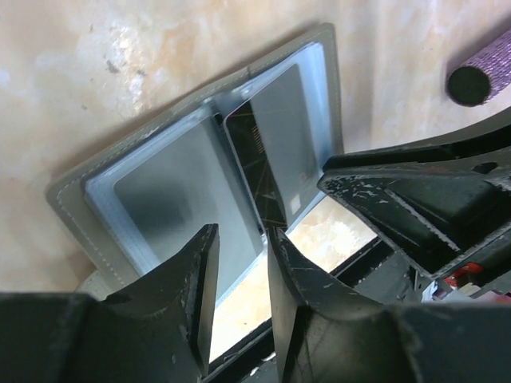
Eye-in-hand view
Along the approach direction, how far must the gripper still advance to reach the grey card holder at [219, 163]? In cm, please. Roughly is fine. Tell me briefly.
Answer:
3 centimetres forward.
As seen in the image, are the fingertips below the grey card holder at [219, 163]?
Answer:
Yes.
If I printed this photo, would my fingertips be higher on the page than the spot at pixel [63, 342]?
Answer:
Yes.
